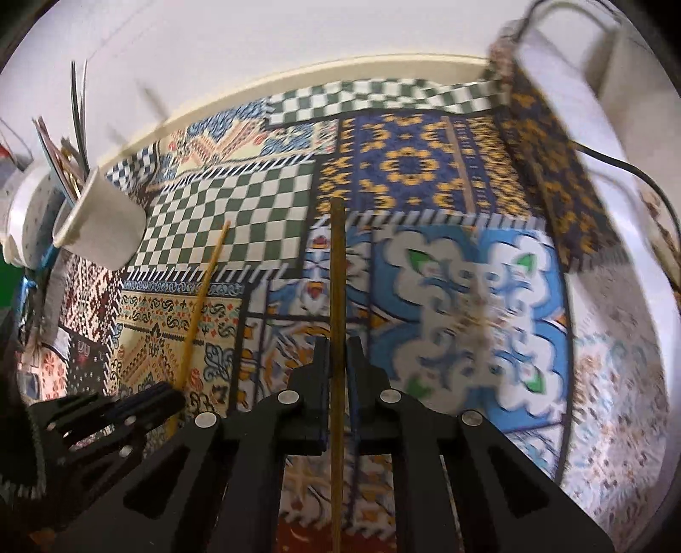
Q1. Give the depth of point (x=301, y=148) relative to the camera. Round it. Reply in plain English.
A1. Point (x=301, y=148) has a depth from the camera of 21 centimetres.

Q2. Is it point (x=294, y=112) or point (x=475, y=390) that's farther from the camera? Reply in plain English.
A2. Seen from the camera, of point (x=294, y=112) and point (x=475, y=390) the further one is point (x=294, y=112).

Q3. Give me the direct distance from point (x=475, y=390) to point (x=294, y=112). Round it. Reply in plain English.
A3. The distance from point (x=475, y=390) to point (x=294, y=112) is 28 centimetres.

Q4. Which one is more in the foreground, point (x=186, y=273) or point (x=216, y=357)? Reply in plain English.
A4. Between point (x=186, y=273) and point (x=216, y=357), the one that comes first in depth is point (x=216, y=357).

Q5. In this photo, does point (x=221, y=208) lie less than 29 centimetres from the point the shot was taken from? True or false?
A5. True

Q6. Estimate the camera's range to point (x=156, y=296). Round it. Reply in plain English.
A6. Measured from the camera, point (x=156, y=296) is 19 centimetres away.

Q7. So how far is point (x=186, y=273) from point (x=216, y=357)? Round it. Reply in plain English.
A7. In the real scene, point (x=186, y=273) and point (x=216, y=357) are separated by 8 centimetres, point to point.

